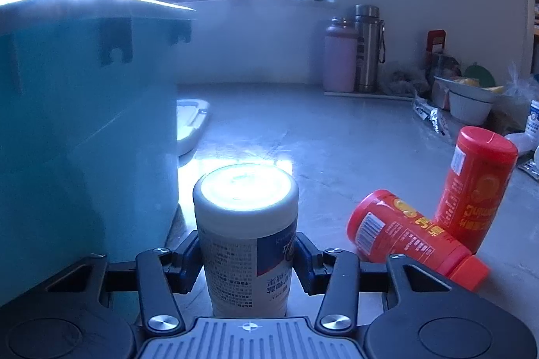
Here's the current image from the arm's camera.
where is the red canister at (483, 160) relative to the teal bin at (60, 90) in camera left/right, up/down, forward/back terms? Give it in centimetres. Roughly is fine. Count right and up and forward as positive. [22, -2, 7]
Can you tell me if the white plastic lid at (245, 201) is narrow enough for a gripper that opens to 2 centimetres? No.
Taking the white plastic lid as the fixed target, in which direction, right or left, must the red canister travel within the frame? left
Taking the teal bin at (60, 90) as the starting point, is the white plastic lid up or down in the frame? down
